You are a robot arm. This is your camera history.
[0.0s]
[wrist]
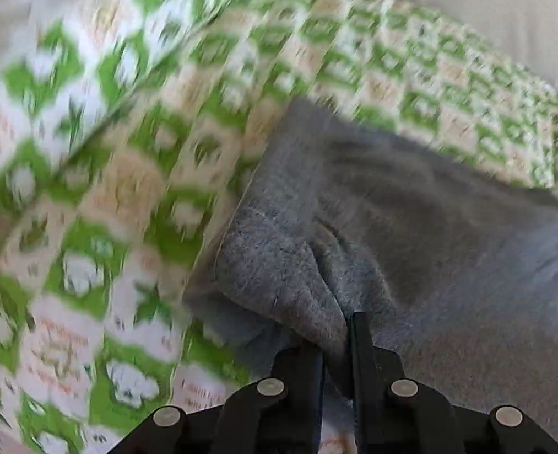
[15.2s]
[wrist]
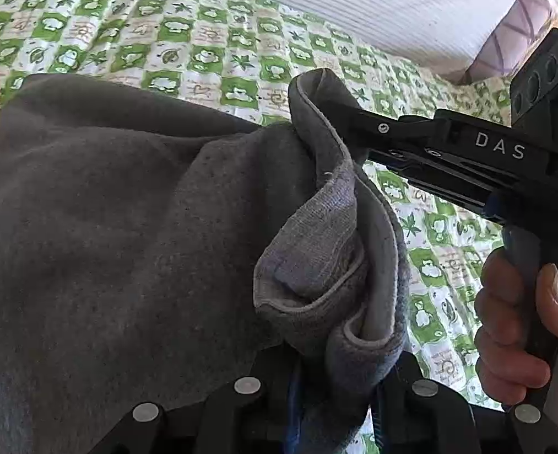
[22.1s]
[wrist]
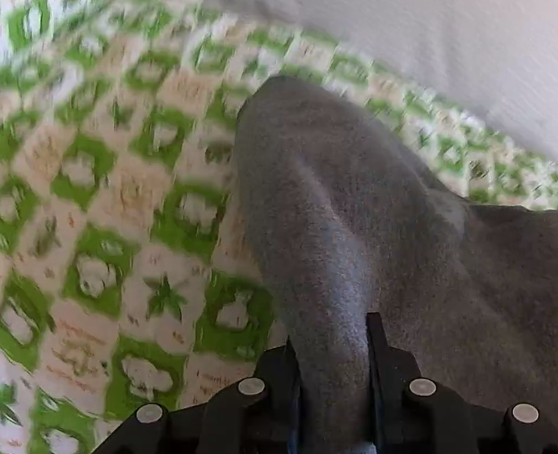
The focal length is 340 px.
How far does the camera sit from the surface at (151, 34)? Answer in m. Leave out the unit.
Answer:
0.226
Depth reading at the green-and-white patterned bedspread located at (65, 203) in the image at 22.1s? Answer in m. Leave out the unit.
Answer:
0.161
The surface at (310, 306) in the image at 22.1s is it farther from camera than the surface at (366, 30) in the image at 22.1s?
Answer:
no
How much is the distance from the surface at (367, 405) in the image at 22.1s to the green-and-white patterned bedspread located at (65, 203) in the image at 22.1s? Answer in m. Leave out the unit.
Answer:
0.174
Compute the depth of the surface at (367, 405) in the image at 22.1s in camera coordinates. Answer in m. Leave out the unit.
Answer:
0.079
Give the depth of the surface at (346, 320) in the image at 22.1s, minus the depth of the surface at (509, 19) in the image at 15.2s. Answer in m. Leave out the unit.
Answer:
-0.410
